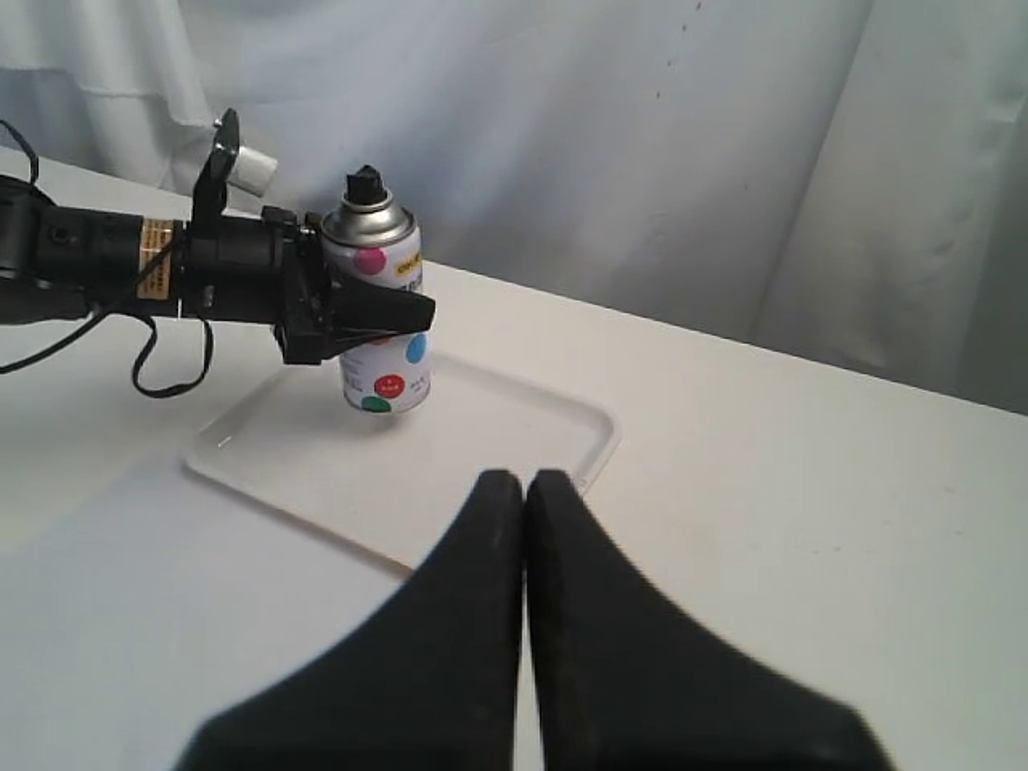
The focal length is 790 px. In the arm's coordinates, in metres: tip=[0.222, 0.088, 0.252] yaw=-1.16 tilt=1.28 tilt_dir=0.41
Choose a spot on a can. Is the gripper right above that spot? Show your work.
Can: pixel (386, 376)
Going straight down, the gripper lands: below the image
Offset right in the image ≈ -0.073 m
Offset up in the image ≈ 0.315 m
Image right, in the arm's axes = (cos(yaw), sin(yaw)) = (cos(-1.16), sin(-1.16)) = (0.399, -0.917)
Image up, in the arm's axes = (-sin(yaw), cos(yaw)) = (0.917, 0.399)
Move = offset right · image right + offset up · image up = -0.073 · (0.399, -0.917) + 0.315 · (0.917, 0.399) = (0.260, 0.193) m
New position = tip + move = (0.222, 0.088) + (0.260, 0.193) = (0.482, 0.281) m
Length of the move = √(0.260² + 0.193²) = 0.324 m
Lined up (within 0.02 m)? 0.324 ≥ 0.02, so no
